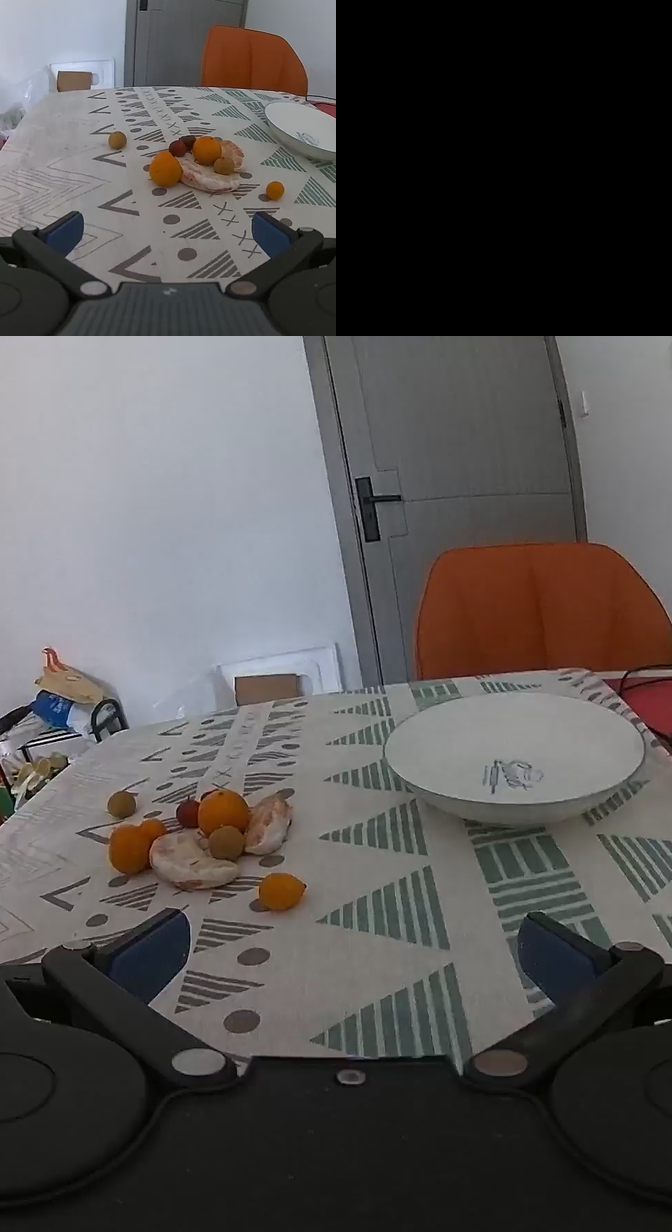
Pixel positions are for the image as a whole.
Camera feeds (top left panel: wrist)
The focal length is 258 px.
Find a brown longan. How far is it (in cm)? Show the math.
Location: (224, 164)
Edge pixels: (213, 166), (234, 166)
Apparent span = 234 − 213 = 21 px
True span ≈ 2.8 cm
Depth = focal length × true span ÷ apparent span = 258 × 2.8 ÷ 21 = 34.4 cm
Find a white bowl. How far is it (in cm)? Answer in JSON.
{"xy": [311, 130], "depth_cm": 47.2}
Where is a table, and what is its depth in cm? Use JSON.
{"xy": [68, 164], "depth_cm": 32.6}
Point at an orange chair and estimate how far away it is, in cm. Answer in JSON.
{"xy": [252, 61], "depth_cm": 91.5}
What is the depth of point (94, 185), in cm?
29.5
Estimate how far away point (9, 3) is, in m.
1.234
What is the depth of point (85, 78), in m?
1.633
